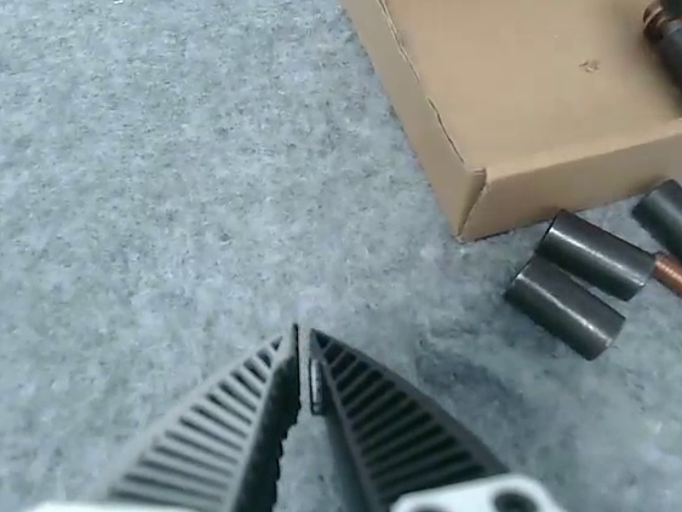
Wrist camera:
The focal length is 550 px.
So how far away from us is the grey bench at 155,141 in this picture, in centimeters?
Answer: 22.5 cm.
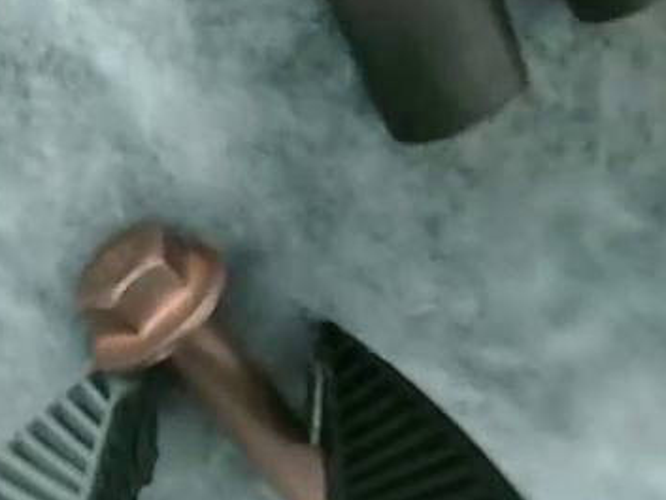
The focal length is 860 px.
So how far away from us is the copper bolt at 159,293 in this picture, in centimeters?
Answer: 9.8 cm.
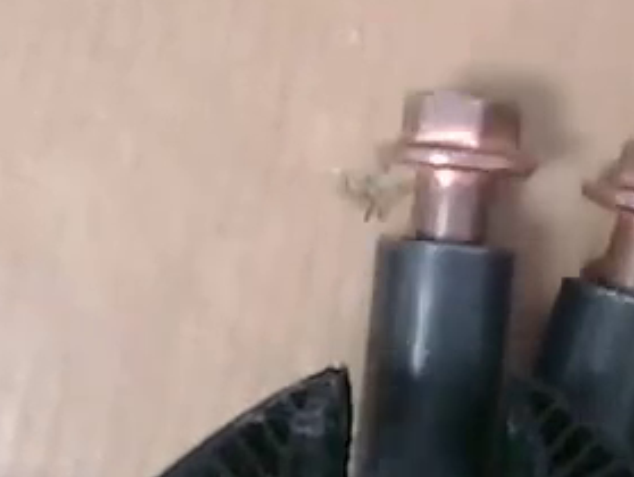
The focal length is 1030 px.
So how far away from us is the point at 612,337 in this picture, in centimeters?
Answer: 13.7 cm.
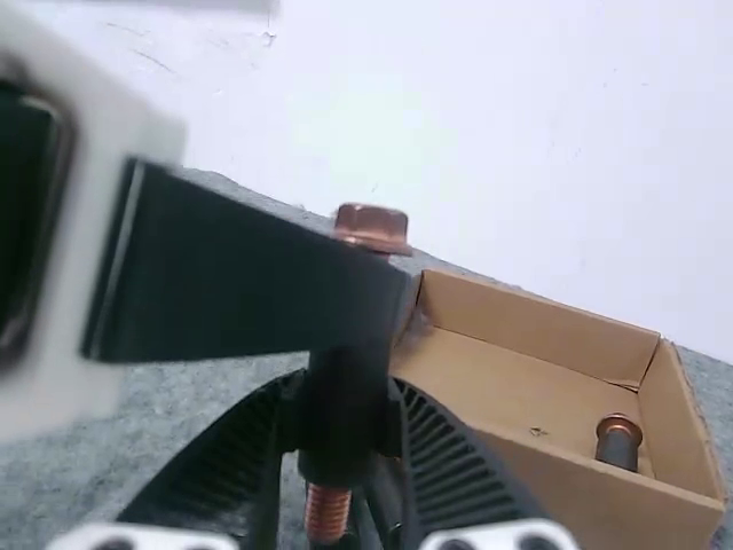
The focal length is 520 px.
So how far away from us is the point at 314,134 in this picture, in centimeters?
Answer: 56.1 cm.
